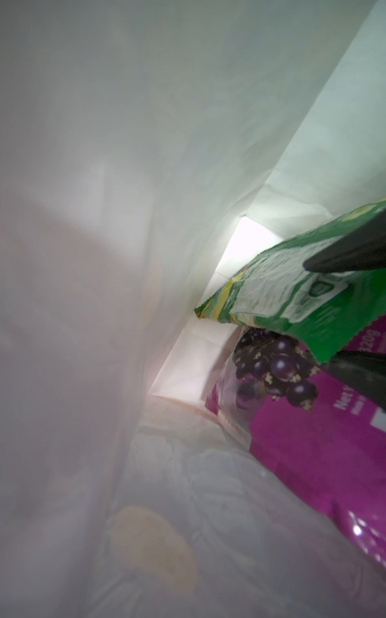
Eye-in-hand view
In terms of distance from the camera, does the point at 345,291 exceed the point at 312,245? No.
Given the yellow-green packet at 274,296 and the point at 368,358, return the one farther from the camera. The yellow-green packet at 274,296 is further away.
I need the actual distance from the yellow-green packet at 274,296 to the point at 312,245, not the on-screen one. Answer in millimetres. About 39 millimetres apart.
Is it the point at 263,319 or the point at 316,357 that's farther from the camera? The point at 263,319 lies farther out.
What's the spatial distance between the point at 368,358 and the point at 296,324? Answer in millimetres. Close to 25 millimetres.
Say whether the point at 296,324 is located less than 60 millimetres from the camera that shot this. No.
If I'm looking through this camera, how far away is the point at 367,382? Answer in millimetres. About 62 millimetres from the camera.
